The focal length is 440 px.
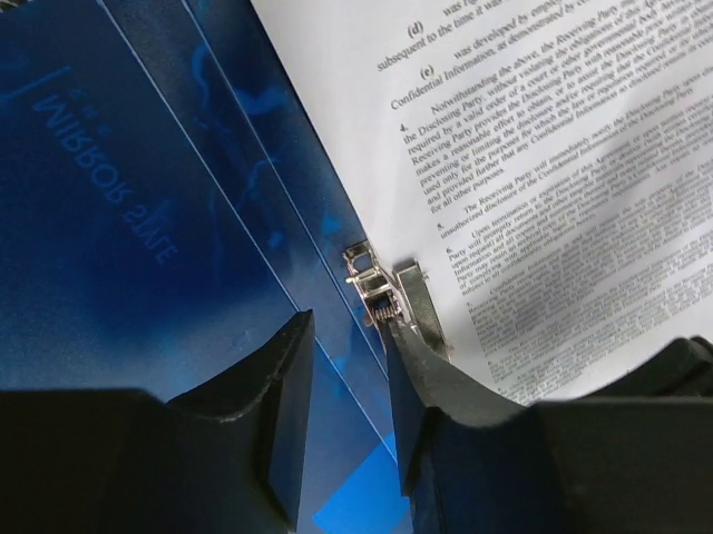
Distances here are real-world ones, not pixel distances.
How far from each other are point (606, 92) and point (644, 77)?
0.064 feet

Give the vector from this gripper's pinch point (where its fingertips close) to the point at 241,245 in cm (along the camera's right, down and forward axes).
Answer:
(-3.9, -2.8, 0.2)

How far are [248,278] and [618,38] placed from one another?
166mm

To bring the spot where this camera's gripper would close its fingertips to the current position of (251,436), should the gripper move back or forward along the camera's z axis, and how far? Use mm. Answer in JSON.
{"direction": "back", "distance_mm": 85}

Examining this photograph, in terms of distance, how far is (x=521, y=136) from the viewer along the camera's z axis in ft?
0.552

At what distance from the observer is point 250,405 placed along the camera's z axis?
70 millimetres

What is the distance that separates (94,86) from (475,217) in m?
0.138

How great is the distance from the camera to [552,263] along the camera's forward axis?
21.1cm

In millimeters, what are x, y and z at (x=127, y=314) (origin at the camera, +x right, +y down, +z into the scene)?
(-79, 15, 148)

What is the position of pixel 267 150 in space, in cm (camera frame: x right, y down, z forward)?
(-2.9, -3.9, 13.9)

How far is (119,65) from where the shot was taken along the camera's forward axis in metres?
0.114

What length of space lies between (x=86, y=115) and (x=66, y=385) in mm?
94

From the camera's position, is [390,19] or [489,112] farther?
[489,112]

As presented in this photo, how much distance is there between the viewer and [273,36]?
0.405 feet

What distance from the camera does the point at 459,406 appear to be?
0.240ft

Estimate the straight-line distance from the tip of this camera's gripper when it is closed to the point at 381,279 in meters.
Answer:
0.032

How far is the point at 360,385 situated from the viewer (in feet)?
0.677

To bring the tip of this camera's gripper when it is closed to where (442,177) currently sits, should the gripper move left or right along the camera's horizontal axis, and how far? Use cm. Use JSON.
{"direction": "right", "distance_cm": 3.4}

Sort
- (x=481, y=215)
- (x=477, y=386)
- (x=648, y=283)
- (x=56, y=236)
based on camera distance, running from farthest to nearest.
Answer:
1. (x=648, y=283)
2. (x=481, y=215)
3. (x=56, y=236)
4. (x=477, y=386)

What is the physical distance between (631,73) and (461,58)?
8.1 cm

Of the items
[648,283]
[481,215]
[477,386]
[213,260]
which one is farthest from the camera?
[648,283]

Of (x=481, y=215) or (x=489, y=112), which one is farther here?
(x=481, y=215)

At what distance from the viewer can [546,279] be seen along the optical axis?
8.49 inches

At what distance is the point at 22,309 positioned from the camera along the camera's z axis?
0.439ft

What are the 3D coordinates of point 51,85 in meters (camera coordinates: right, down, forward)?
(-0.079, -0.048, 0.111)

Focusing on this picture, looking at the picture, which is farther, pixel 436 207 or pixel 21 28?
pixel 436 207

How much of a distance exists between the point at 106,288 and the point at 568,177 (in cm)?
18.6
